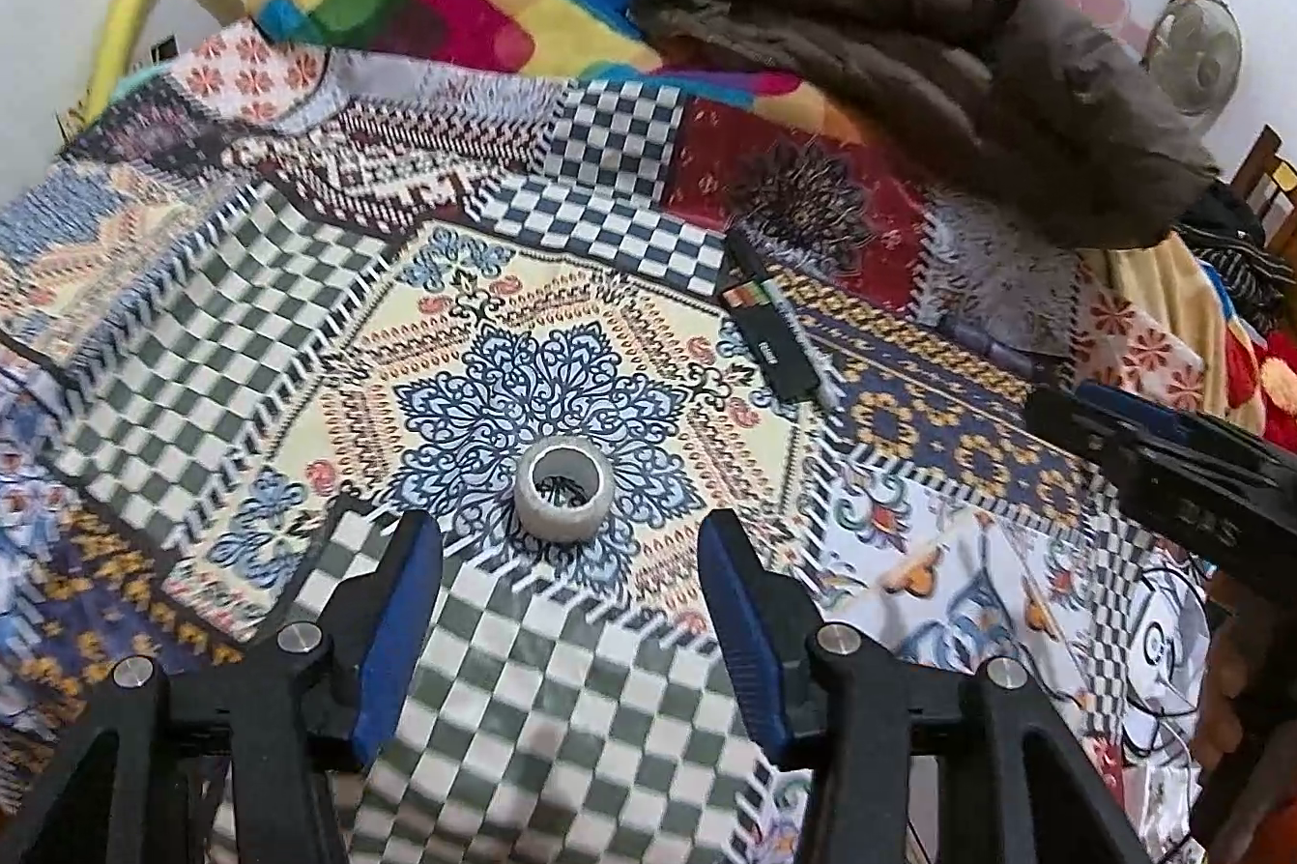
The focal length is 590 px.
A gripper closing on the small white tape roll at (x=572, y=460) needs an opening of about 37 millimeters.
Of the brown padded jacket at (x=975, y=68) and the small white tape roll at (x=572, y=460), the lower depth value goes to the small white tape roll.
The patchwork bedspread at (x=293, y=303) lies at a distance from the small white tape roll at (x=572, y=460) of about 172 millimeters.
